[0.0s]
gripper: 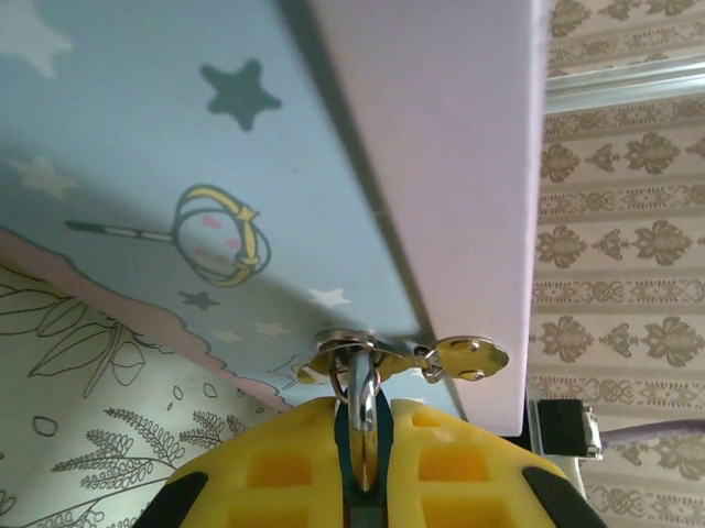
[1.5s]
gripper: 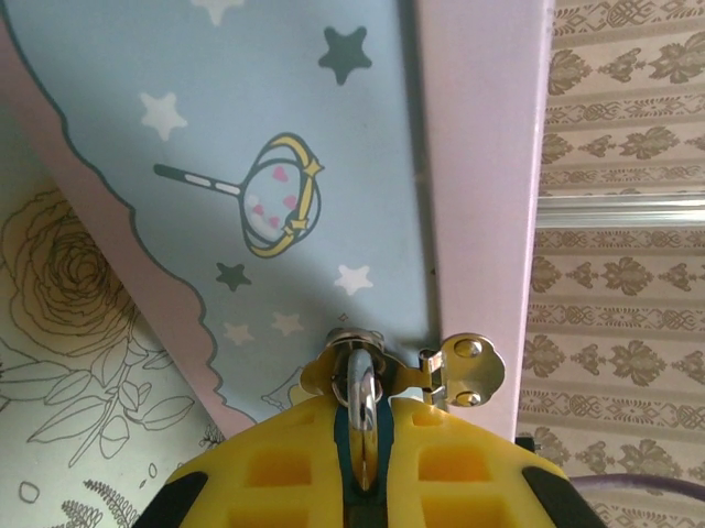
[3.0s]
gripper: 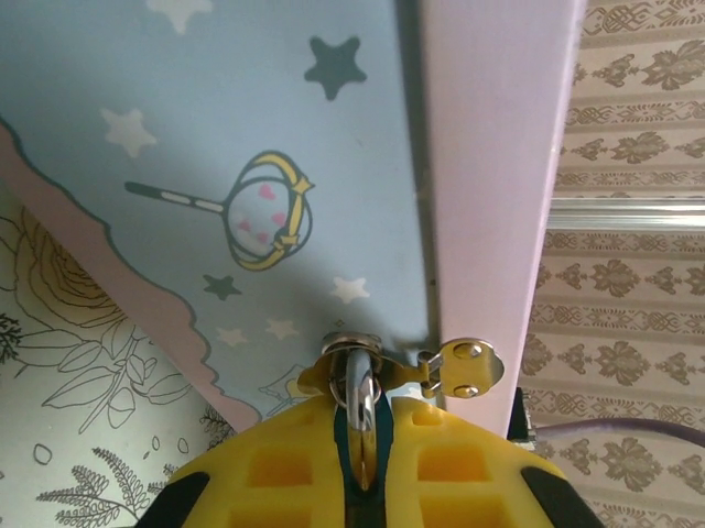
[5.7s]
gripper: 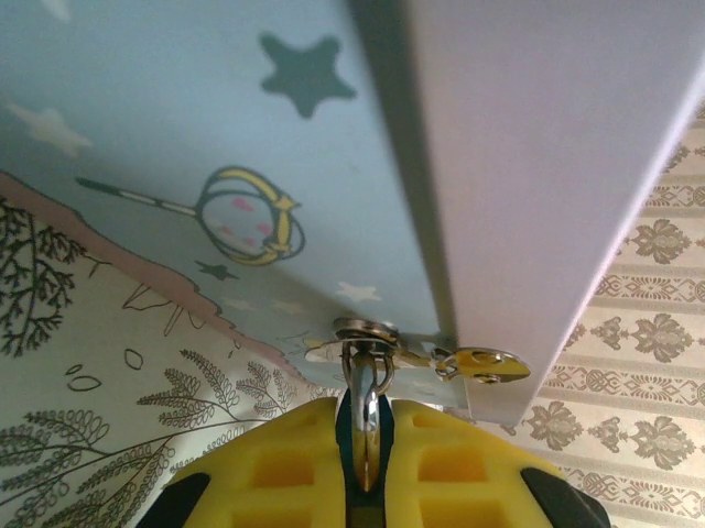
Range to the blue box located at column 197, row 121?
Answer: 0.040 m
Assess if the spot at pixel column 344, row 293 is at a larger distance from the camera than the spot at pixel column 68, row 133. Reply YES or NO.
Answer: YES
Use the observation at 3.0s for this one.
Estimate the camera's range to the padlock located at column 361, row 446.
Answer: 0.074 m
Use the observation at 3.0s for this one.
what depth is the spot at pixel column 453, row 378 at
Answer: 0.093 m
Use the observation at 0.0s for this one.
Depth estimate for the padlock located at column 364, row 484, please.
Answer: 0.074 m
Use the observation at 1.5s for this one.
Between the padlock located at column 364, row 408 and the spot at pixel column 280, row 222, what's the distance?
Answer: 0.036 m
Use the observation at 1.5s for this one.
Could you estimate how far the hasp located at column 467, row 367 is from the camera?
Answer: 0.088 m
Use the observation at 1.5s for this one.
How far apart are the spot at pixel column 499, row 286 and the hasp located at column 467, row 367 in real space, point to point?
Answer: 0.022 m
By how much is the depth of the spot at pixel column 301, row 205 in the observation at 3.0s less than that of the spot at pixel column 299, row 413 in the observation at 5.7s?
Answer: 0.022 m
